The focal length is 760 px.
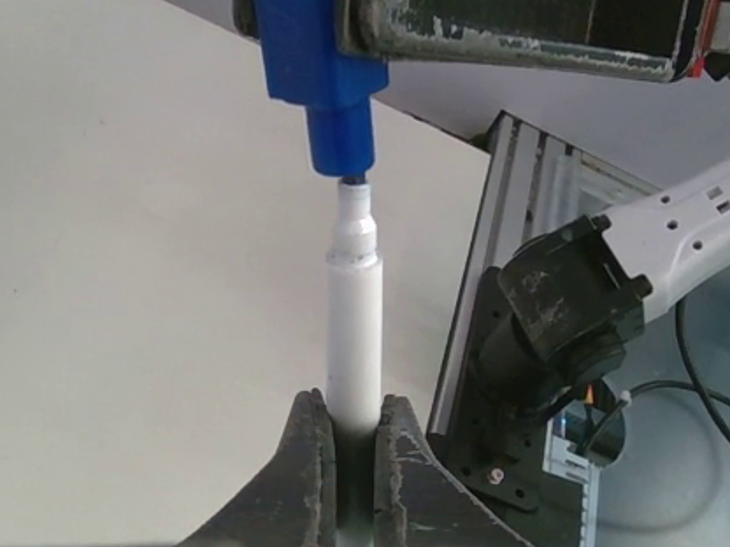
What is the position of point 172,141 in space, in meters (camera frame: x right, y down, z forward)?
(-0.150, -0.103, 0.595)

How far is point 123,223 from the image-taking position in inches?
21.00

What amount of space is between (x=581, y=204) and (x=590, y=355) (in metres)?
0.31

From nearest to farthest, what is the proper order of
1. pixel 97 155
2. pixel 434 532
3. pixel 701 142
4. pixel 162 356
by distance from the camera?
pixel 434 532 < pixel 162 356 < pixel 97 155 < pixel 701 142

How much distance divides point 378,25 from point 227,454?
15.76 inches

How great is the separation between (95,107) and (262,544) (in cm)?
57.1

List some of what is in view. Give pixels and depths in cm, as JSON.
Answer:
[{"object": "white pen", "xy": [353, 309], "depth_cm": 11.4}, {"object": "dark blue pen cap", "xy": [320, 46], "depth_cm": 9.4}]

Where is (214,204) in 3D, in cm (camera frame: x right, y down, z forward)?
(-11.3, -5.1, 57.2)

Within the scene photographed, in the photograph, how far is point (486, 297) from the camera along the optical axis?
1.935 feet

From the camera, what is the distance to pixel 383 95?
766 mm

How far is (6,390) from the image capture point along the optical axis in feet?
1.42

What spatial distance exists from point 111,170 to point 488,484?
34.9 centimetres

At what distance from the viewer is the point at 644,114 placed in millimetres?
727

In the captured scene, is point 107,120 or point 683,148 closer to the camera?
point 107,120

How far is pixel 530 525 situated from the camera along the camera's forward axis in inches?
19.19

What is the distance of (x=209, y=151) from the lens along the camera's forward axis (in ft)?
1.98

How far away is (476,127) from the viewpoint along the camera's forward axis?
0.78m

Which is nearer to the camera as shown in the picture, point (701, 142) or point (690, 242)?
point (690, 242)
